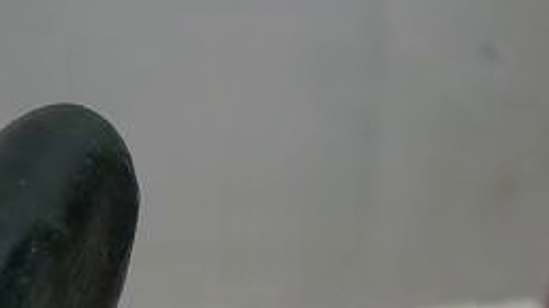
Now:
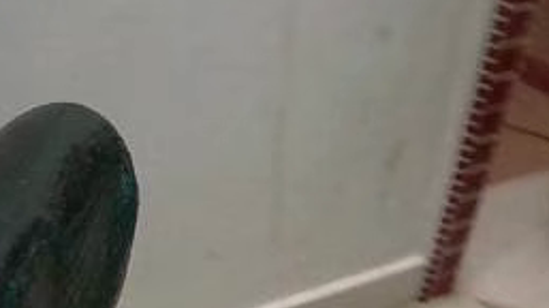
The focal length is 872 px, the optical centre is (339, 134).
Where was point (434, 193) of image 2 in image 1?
out of view
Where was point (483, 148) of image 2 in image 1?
out of view
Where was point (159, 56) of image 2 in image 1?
[231, 54]
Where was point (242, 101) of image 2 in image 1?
[323, 109]
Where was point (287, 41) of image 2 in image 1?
[372, 52]
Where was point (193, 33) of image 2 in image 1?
[268, 34]
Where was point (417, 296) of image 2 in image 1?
out of view
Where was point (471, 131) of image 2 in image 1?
out of view
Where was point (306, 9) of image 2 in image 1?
[394, 20]
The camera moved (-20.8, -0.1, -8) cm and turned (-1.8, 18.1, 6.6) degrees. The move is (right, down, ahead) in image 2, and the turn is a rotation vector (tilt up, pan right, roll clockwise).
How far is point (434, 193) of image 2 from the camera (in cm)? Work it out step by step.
In image 1: out of view, so can't triangulate
Depth by eye: about 126.6 cm
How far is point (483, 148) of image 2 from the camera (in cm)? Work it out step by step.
In image 1: out of view, so can't triangulate
Depth by eye: about 123.3 cm
